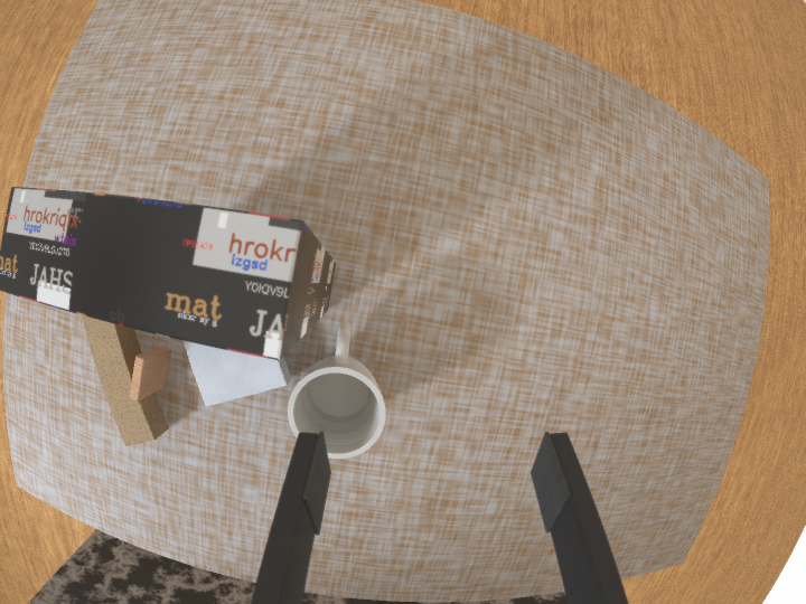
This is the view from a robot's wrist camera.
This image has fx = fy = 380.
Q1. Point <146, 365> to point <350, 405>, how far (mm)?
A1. ~190 mm

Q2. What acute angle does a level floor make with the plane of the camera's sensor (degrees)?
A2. ~8 degrees

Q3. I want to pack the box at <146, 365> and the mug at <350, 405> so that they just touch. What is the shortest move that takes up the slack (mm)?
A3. ~135 mm

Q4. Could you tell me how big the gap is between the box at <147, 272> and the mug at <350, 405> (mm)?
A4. ~15 mm

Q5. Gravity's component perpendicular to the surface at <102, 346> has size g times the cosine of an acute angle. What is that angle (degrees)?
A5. ~0 degrees

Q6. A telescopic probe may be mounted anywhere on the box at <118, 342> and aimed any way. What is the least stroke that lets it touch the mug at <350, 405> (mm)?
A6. ~153 mm

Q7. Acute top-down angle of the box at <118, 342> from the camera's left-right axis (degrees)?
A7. ~74 degrees

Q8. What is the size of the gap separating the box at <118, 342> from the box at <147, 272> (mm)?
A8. ~77 mm

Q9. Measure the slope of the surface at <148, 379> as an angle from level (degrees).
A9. ~90 degrees

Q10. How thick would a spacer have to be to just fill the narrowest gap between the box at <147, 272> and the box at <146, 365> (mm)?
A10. ~66 mm

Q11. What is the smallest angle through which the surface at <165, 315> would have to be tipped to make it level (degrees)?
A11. ~0 degrees

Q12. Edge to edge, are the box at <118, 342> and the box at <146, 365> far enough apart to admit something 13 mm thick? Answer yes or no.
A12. no

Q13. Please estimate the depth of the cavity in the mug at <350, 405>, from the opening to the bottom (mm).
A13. ~72 mm

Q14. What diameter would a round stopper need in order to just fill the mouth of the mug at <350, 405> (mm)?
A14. ~64 mm

